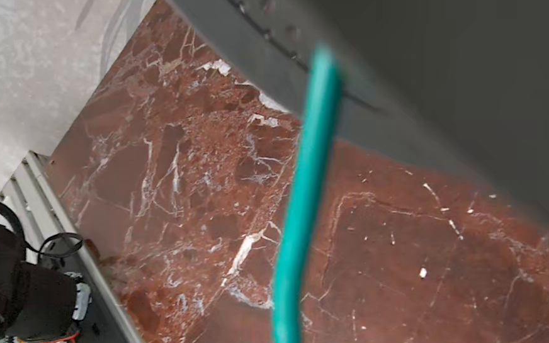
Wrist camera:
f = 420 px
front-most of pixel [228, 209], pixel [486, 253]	Pixel [486, 253].
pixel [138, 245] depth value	16.4 inches.
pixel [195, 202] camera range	15.7 inches.
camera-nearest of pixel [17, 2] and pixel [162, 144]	Pixel [162, 144].
